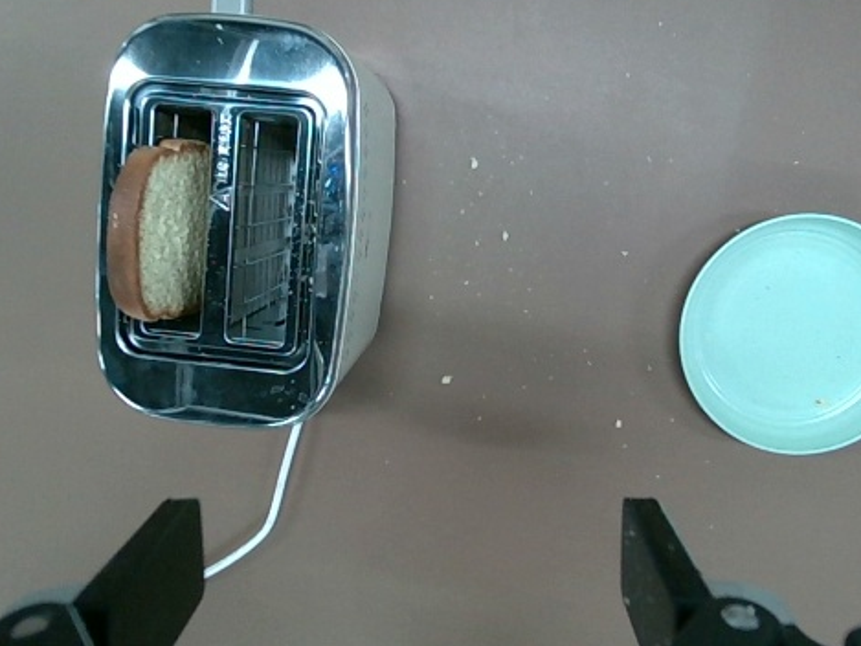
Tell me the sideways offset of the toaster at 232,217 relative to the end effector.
Looks like 12.5 centimetres left.
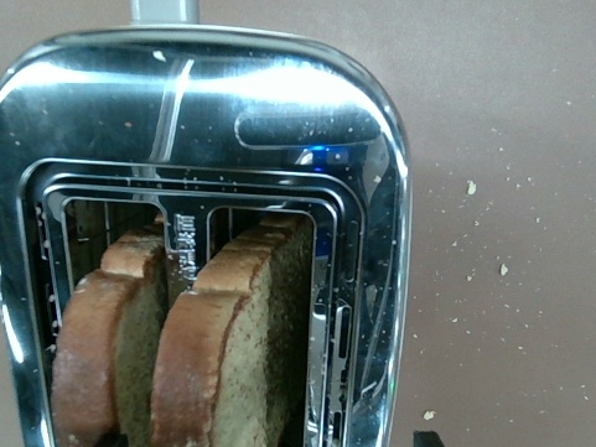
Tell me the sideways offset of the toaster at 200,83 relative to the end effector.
Looks like 2.1 centimetres left.
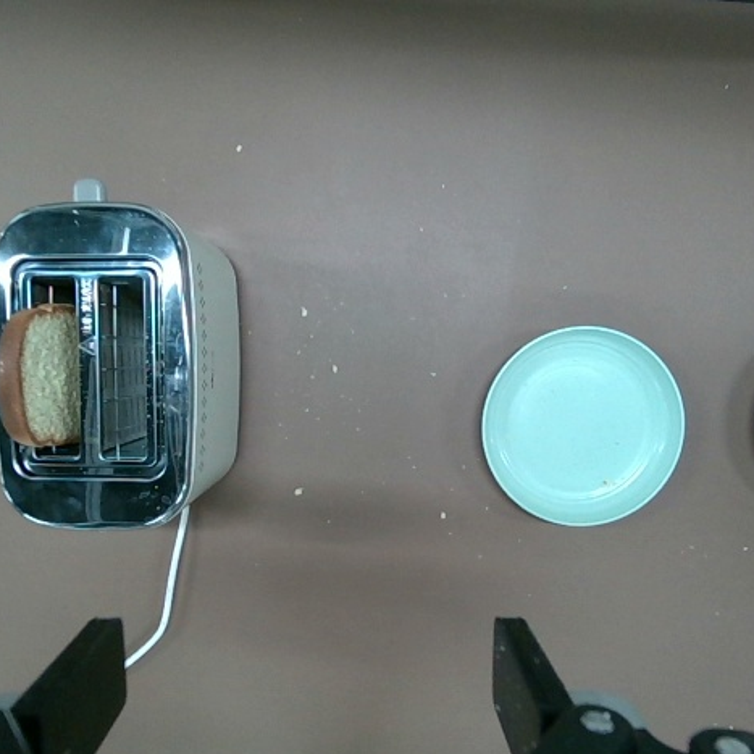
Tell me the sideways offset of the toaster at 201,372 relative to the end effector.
Looks like 10.8 centimetres left.
